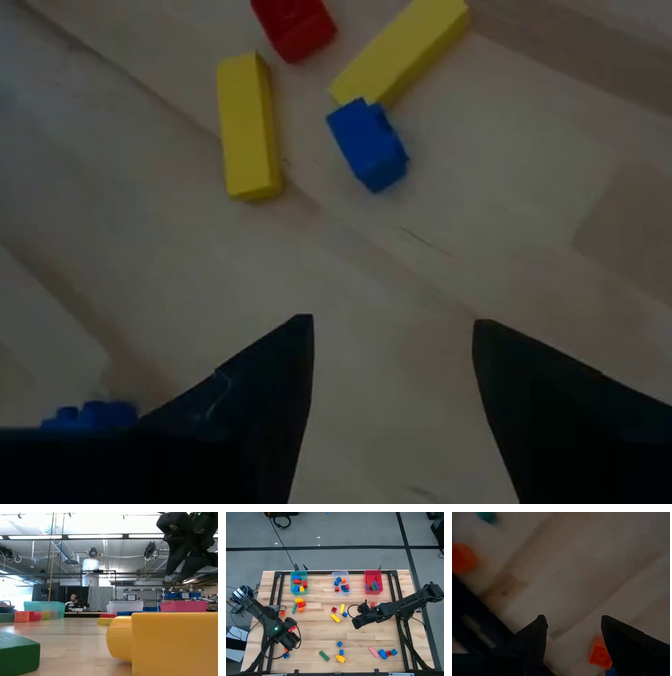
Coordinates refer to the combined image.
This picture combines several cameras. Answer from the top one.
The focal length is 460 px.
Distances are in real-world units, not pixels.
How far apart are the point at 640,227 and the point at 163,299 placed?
0.779 ft

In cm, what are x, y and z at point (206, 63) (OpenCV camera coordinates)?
(-7.4, -10.9, 26.5)

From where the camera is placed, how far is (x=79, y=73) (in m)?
0.297

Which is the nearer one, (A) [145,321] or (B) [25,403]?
(A) [145,321]

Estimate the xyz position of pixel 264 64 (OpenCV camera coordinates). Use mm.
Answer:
(-38, -100, 244)

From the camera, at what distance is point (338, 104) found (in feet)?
0.757

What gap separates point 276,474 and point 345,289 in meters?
0.149

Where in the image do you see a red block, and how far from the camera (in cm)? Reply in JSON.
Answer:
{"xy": [293, 25], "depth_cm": 22.3}

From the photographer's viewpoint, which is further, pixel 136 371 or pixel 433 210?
pixel 136 371

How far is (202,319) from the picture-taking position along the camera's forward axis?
0.246 metres

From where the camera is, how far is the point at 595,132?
19.1 centimetres

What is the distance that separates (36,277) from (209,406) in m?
0.282

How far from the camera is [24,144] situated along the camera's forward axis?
30.7 centimetres

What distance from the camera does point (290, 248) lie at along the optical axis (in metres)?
0.234

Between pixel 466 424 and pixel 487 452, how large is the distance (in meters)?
0.014

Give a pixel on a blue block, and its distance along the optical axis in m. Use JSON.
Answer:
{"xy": [366, 140], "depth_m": 0.192}

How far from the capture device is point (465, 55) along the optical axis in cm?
21.5

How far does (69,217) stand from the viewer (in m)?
0.286

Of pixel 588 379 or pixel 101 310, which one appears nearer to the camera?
pixel 588 379
